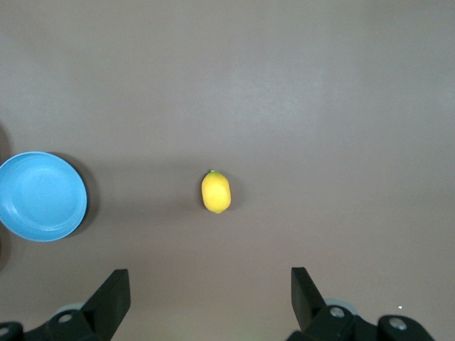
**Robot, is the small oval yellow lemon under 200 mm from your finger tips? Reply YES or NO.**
NO

